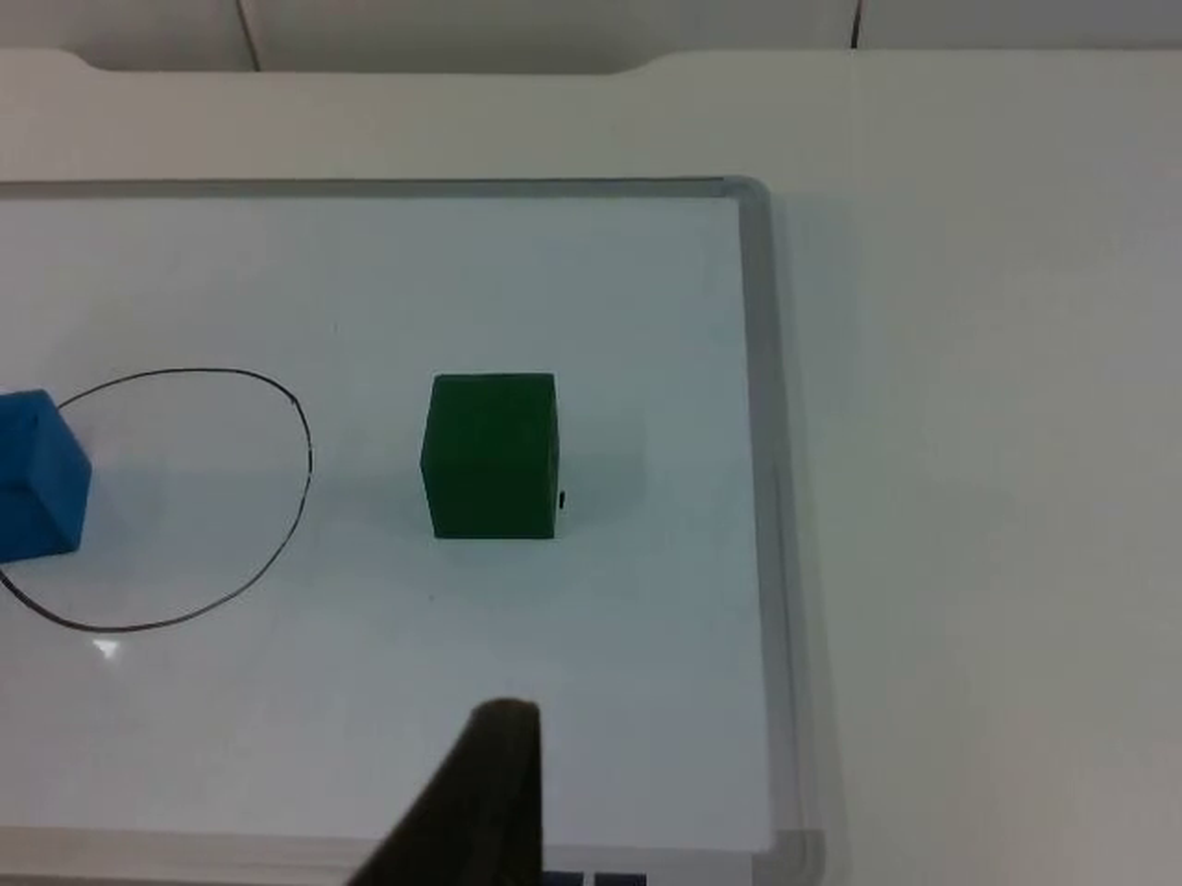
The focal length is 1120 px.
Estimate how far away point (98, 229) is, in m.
0.61
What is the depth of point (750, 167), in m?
0.62
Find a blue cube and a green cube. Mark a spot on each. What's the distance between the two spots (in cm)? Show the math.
Blue cube: pixel (37, 501), depth ≈ 43.3 cm
Green cube: pixel (494, 456), depth ≈ 42.1 cm
Gap across the image ≈ 17.5 cm
Depth gap = 43.3 - 42.1 = 1.2 cm
Straight-line distance = √(gap across the image² + depth gap²) = √(17.5² + 1.2²) = 17.5 cm
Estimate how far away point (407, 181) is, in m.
0.62
